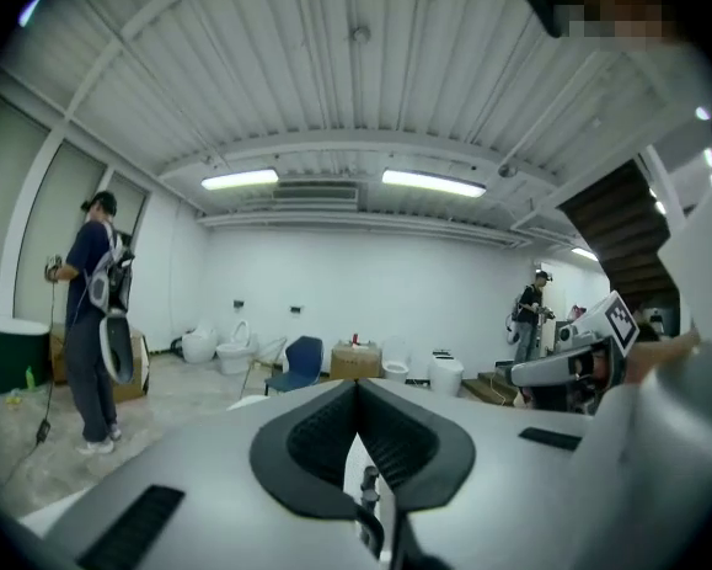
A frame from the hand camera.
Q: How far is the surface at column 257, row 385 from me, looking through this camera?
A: Depth: 82.0 inches.
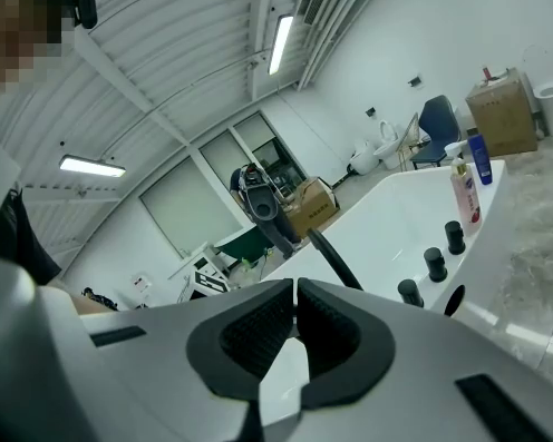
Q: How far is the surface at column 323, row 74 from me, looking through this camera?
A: Depth: 108.8 inches.
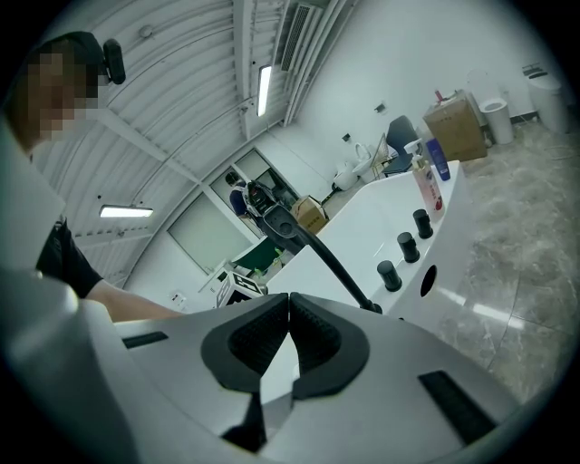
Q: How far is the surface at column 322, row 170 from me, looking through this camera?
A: Depth: 147.0 inches.
